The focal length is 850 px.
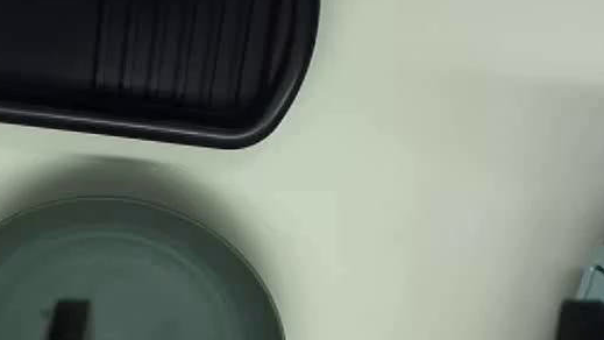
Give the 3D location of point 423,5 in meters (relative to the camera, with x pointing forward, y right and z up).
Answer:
(0.556, 0.072, 0.101)

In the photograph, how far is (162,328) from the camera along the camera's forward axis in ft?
1.940

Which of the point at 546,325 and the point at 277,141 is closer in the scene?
the point at 277,141

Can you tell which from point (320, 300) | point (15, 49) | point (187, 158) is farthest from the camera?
point (320, 300)

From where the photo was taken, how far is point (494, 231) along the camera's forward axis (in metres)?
0.608

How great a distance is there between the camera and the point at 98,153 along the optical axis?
554mm

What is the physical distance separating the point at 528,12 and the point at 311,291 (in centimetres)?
22.7

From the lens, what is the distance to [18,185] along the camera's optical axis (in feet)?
1.812

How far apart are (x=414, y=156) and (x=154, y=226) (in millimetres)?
178

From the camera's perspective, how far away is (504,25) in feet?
1.860

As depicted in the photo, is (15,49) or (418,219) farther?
(418,219)

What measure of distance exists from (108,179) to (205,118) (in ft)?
0.258

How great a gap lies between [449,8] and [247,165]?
6.24 inches

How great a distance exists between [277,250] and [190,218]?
77 mm

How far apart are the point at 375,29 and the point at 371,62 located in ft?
0.067

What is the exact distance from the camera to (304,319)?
609 mm

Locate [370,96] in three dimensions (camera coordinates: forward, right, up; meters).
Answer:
(0.568, 0.042, 0.047)

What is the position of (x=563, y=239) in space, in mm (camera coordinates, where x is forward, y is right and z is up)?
(616, 174, -48)

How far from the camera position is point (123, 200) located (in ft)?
1.756

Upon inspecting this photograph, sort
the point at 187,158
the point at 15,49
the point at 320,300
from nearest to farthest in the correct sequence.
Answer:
the point at 15,49 < the point at 187,158 < the point at 320,300

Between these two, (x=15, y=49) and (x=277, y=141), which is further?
(x=277, y=141)

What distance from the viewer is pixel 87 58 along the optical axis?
0.532 meters

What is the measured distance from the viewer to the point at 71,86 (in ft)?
1.756
